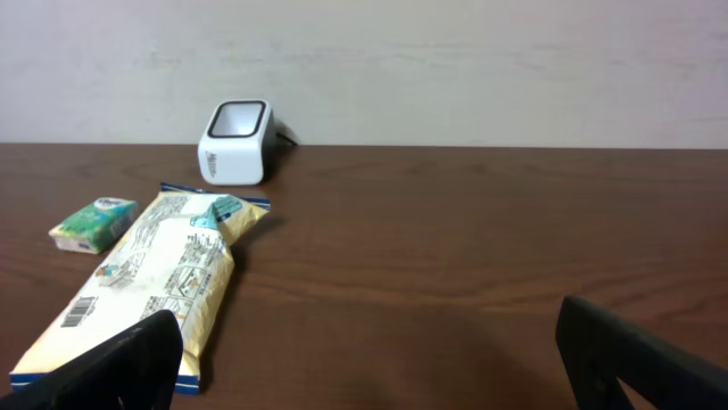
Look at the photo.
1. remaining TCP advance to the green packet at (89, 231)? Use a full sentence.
Ignoring sideways offset, the green packet at (89, 231) is ahead of the fingertips along the approach axis by 258 mm.
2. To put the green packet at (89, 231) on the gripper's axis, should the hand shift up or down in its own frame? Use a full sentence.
For pointing at the green packet at (89, 231), the required vertical shift in the end effector's frame is down.
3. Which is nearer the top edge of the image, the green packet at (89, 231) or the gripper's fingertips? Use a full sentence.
The green packet at (89, 231) is closer to the top edge than the gripper's fingertips.
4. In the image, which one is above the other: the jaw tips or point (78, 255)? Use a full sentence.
In the image, point (78, 255) is above the jaw tips.
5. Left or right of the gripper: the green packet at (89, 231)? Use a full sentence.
Relative to the gripper, the green packet at (89, 231) is on the left.
